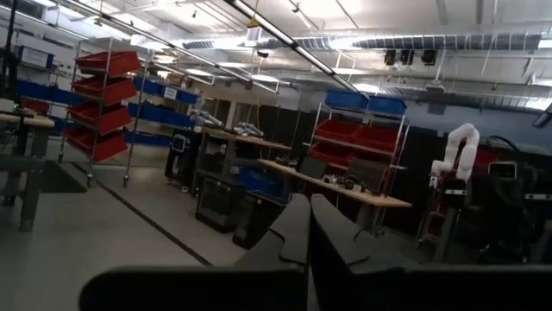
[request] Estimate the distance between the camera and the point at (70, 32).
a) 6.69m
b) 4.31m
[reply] b
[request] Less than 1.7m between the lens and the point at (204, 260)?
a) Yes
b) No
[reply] b
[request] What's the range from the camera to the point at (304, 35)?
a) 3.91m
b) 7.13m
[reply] a
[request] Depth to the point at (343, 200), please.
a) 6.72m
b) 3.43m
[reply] b
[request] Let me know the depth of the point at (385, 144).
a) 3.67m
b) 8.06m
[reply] a
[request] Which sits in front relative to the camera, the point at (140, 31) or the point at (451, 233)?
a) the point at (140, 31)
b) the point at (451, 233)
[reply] b
